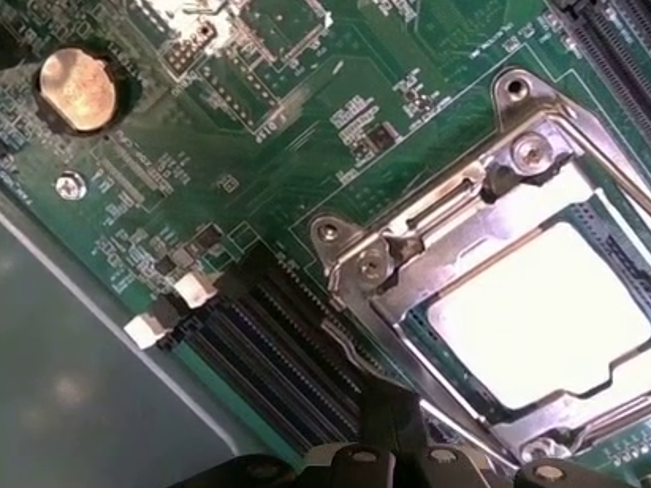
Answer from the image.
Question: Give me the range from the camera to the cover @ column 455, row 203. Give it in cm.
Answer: about 14.1 cm

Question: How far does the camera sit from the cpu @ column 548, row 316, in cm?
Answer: about 14.8 cm

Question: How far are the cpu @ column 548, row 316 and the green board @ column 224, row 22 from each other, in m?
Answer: about 0.102 m

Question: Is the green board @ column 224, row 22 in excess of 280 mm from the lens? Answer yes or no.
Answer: no

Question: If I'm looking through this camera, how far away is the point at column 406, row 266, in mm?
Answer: about 150 mm

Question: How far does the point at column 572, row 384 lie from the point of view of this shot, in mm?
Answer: about 155 mm

